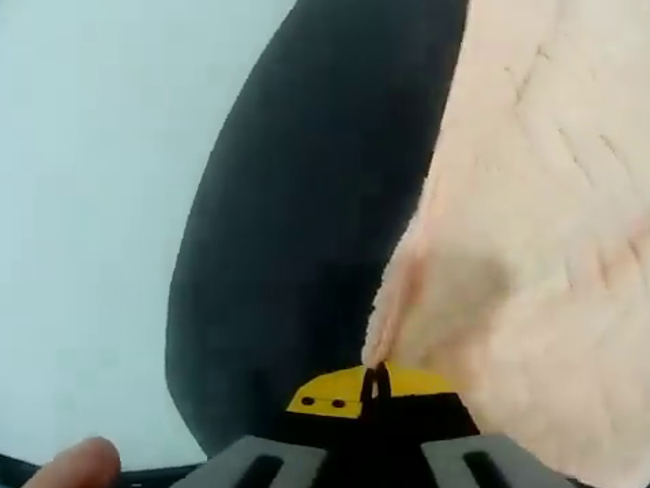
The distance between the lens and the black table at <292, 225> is 19.7 cm.
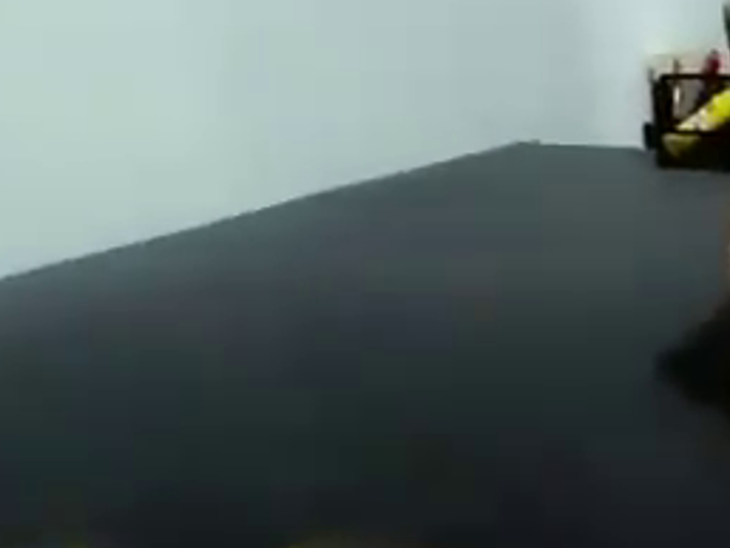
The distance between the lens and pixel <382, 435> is 17.1 cm.
